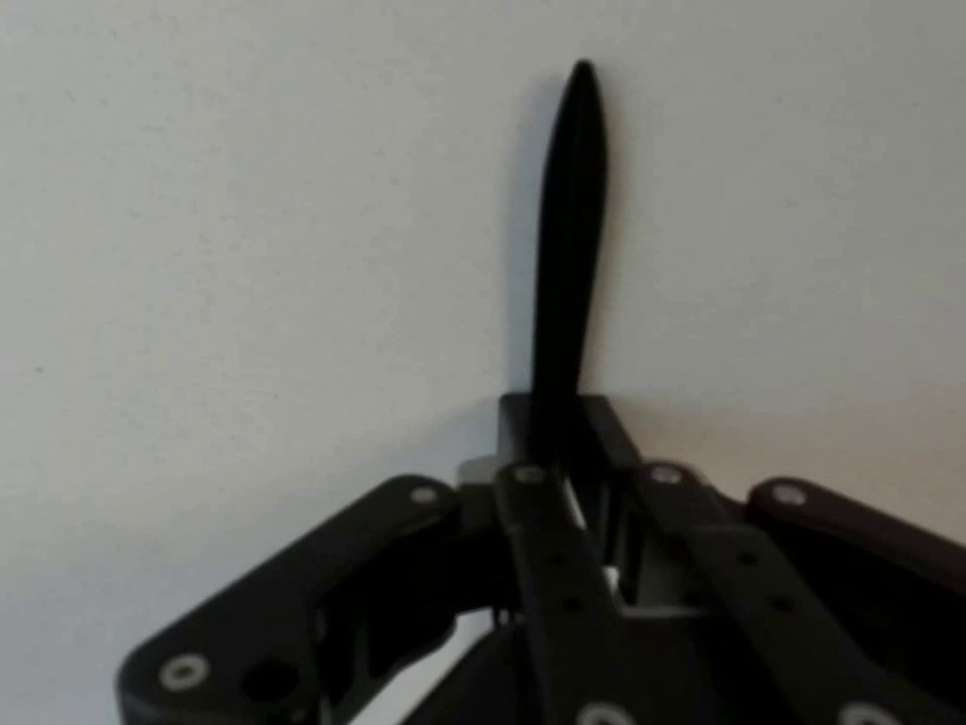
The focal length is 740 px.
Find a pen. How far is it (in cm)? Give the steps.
Position in the image: (570, 231)
Edge pixels: (536, 259), (595, 265)
Apparent span = sqrt((595 - 536)^2 + (265 - 259)^2) = 59 px
True span: about 1.2 cm
Depth = focal length * true span / apparent span = 740 * 1.2 / 59 = 15.1 cm
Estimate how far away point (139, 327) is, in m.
0.166
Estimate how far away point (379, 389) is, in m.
0.171
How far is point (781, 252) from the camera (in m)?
0.158
